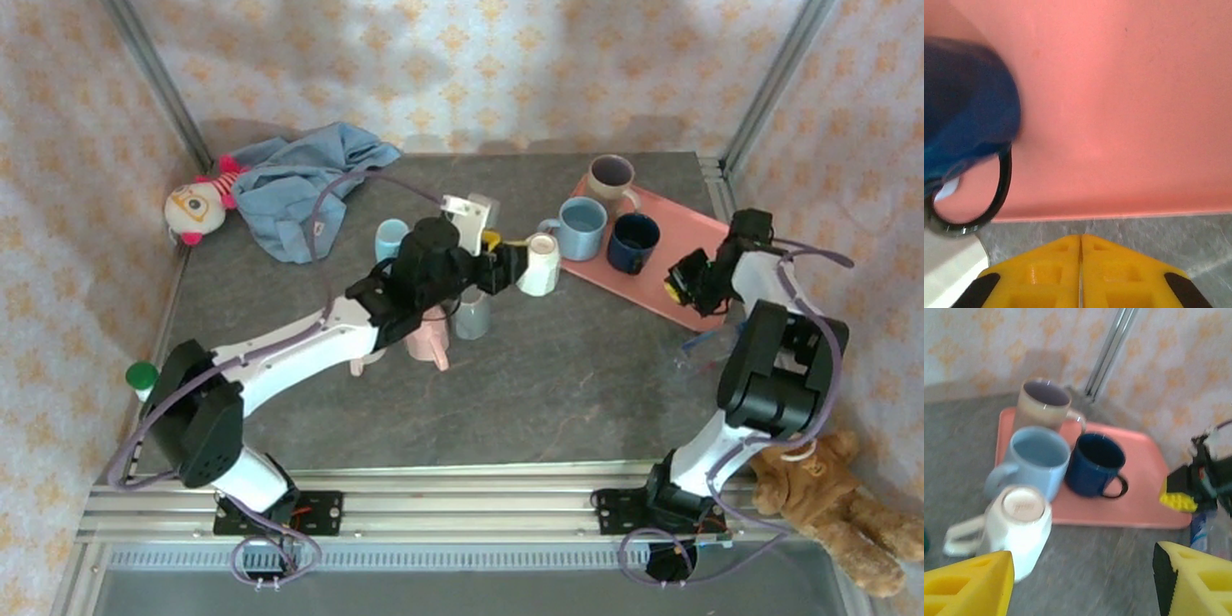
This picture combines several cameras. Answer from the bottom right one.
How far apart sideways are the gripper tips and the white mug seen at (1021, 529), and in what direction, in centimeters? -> 6.0 cm left
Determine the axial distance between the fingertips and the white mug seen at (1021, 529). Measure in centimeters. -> 12.7 cm
